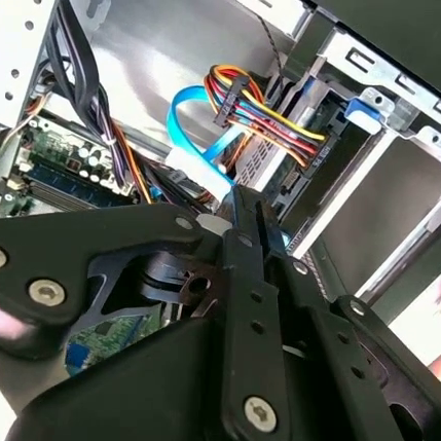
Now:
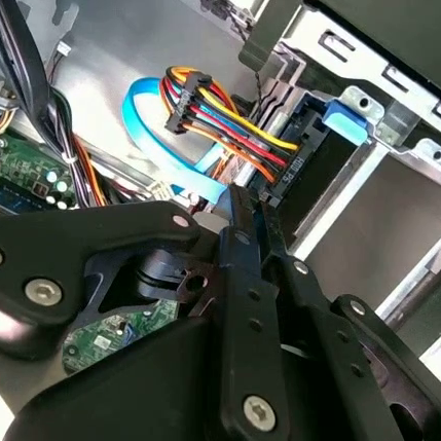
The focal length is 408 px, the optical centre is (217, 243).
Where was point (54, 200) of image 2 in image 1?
[87, 174]
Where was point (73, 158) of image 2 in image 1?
[113, 140]
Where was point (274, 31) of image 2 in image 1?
[311, 49]
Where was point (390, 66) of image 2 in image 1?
[401, 74]
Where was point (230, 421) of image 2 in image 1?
on the gripper
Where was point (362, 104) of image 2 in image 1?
[377, 101]
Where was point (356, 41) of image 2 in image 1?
[375, 56]
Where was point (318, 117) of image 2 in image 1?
[340, 111]
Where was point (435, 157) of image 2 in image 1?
[433, 140]
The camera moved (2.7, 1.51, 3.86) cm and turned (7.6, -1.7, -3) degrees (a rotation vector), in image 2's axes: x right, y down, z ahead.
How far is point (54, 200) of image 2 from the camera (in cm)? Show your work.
In image 1: (87, 174)
Lens distortion: small
Corrected for the turn = (87, 174) rotated by (-7.6, 1.7, 3) degrees = (104, 223)
Shift in x = 104 − 54 = 50 px
Pixels from centre = 104 − 217 = -113 px
Depth = (focal length × move right − pixels from centre × move ahead) ÷ shift = (408 × 2.7 − (-113) × 3.86) ÷ 50 = (1101.6 − (-436.18)) ÷ 50 = 1537.78 ÷ 50 = 30.8 cm
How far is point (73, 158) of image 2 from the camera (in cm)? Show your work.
In image 1: (113, 140)
Lens distortion: small
Corrected for the turn = (113, 140) rotated by (-7.6, 1.7, 3) degrees = (132, 192)
Shift in x = 132 − 73 = 59 px
Pixels from centre = 132 − 217 = -85 px
Depth = (focal length × move right − pixels from centre × move ahead) ÷ shift = (408 × 2.7 − (-85) × 3.86) ÷ 59 = (1101.6 − (-328.1)) ÷ 59 = 1429.7 ÷ 59 = 24.2 cm
